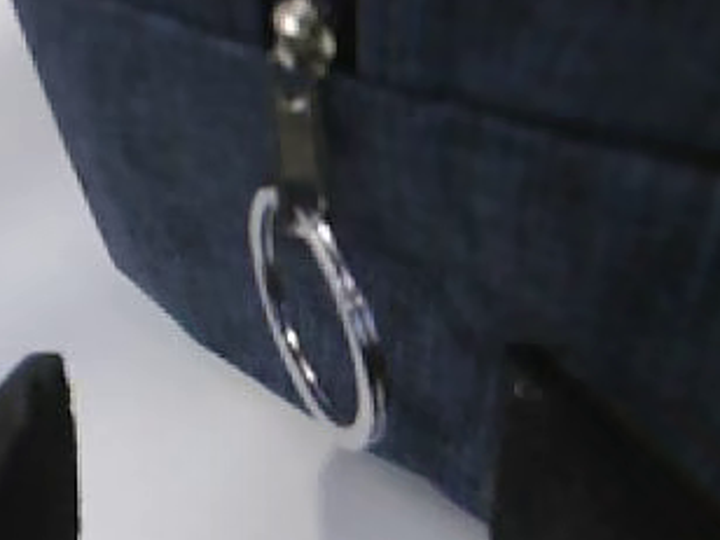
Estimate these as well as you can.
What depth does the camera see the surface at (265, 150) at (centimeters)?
12.8 centimeters
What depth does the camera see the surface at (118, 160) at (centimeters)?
14.9 centimeters
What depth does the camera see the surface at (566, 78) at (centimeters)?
9.6 centimeters
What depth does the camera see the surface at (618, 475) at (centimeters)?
9.4 centimeters
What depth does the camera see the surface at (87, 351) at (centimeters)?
22.0 centimeters
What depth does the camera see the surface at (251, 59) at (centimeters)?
11.7 centimeters
